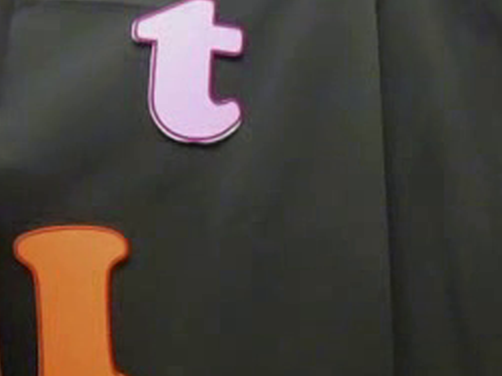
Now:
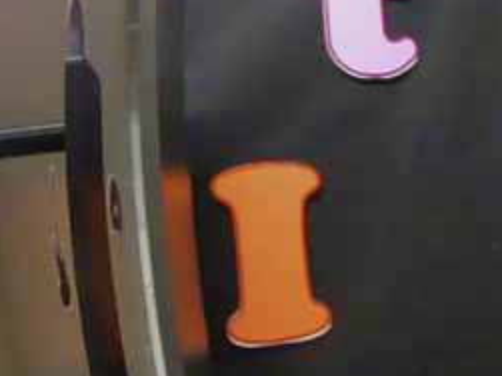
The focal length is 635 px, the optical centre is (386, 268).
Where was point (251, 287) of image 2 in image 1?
[51, 355]
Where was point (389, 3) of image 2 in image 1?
[218, 61]
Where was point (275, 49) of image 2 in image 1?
[95, 101]
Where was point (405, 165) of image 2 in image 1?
[214, 235]
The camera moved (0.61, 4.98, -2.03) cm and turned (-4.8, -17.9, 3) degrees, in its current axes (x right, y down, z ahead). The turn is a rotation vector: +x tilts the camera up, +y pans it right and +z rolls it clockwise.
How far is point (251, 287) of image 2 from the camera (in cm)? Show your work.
Same point in image 1: (51, 355)
Lens distortion: too large to triangulate
Depth by eye ~ 85.3 cm
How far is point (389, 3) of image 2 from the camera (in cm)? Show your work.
Same point in image 1: (218, 61)
Lens distortion: too large to triangulate
Depth by eye ~ 91.6 cm
